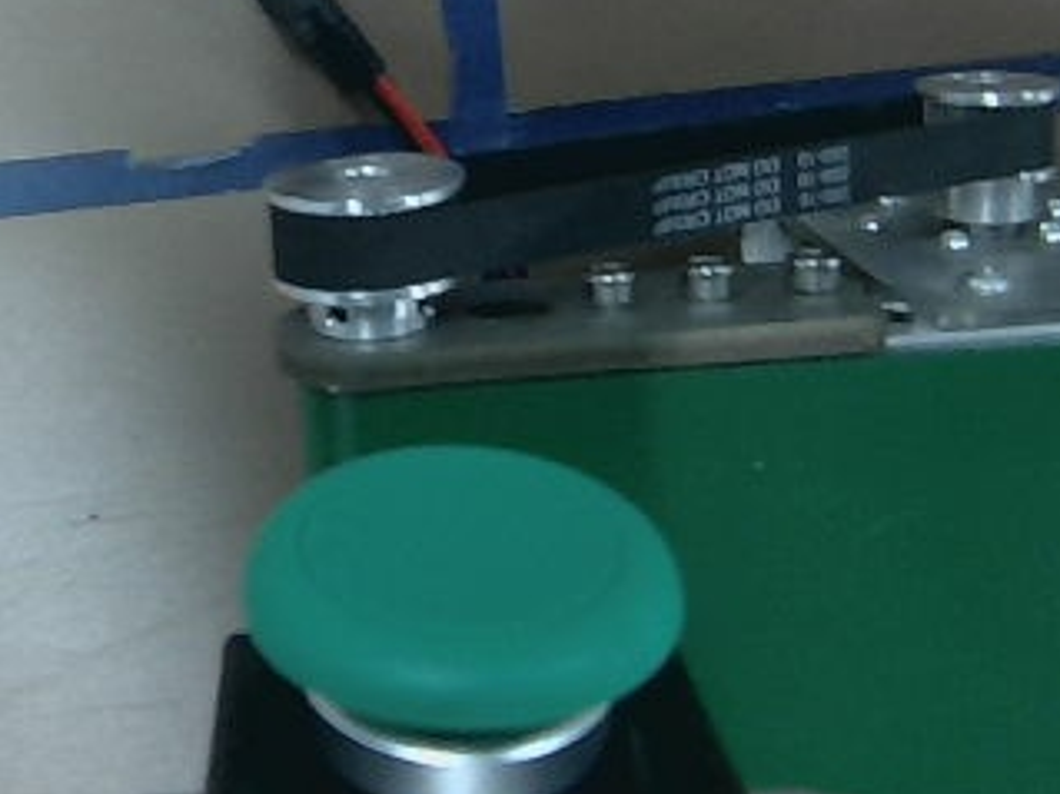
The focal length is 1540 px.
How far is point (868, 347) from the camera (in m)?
0.209
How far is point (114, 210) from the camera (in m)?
0.275
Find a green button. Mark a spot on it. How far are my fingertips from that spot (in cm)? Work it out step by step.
Where the fingertips would meet: pixel (444, 728), depth ≈ 16.0 cm
Green button: pixel (436, 586), depth ≈ 14.2 cm
Ahead = object depth − fingertip depth = 14.2 − 16.0 = -1.8 cm
Right of the fingertips ≈ -0.2 cm
Down from the fingertips ≈ -2.0 cm
Distance = √(ahead² + right² + down²) = √((-1.8)² + (-0.2)² + (-2.0)²) = 2.7 cm
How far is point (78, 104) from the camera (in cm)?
27.0
